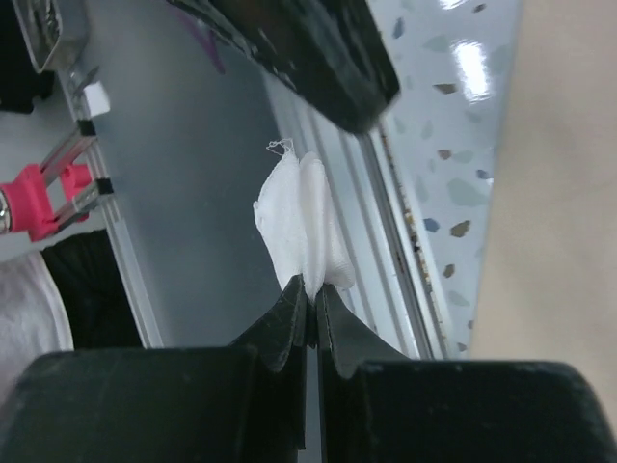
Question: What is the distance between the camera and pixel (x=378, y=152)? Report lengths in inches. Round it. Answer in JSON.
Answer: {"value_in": 14}

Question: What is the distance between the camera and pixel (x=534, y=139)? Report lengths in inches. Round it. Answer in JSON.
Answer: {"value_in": 10}

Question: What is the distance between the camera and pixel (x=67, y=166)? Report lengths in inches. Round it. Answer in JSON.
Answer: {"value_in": 30}

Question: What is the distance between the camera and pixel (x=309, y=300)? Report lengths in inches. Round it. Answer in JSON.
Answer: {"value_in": 5}

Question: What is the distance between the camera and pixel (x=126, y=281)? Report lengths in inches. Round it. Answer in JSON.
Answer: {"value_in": 28}

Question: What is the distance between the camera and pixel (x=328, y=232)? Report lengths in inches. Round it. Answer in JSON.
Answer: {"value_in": 5}

